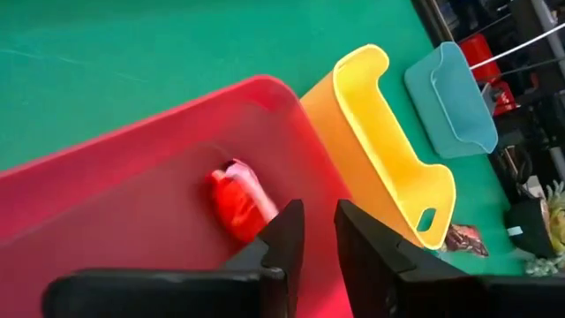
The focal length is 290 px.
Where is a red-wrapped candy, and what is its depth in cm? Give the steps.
Pixel: (236, 199)
Edges: (217, 215), (261, 187)
Size in the image = √((261 − 217)² + (215 − 187)²) = 52 px
Actual size ≈ 2.9 cm
Depth = focal length × actual size ÷ size in the image = 290 × 2.9 ÷ 52 = 16.2 cm
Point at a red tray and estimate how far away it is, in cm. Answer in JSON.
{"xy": [177, 115], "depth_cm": 11.0}
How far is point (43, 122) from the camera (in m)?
0.13
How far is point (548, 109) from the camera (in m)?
0.49
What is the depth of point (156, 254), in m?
0.14
